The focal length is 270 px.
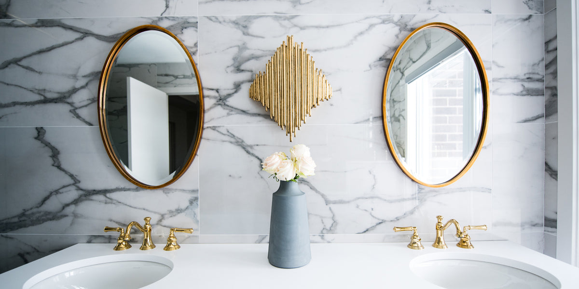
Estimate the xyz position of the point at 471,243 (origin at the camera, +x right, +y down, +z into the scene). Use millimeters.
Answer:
(750, 407, 1121)

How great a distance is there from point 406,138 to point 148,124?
1.08 meters

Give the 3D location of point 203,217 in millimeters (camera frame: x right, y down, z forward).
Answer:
(-367, 311, 1157)

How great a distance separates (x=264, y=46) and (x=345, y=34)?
35 centimetres

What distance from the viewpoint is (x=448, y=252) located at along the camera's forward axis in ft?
3.41

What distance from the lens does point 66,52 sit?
3.84ft

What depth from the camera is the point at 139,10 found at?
1.16 meters

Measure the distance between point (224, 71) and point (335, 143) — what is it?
562mm

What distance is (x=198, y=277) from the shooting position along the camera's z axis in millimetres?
861

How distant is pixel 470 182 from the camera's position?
1.16 m

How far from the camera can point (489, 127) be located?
1.15 metres

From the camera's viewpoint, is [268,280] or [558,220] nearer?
[268,280]

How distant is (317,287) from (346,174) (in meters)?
0.49

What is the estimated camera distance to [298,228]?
924 millimetres

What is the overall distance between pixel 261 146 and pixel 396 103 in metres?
0.59

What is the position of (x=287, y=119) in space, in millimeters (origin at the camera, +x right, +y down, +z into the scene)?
(-7, -102, 1113)

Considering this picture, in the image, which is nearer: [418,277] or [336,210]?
[418,277]

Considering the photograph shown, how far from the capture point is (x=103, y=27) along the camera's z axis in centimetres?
116

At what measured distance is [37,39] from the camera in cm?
117

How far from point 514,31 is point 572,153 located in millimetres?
542
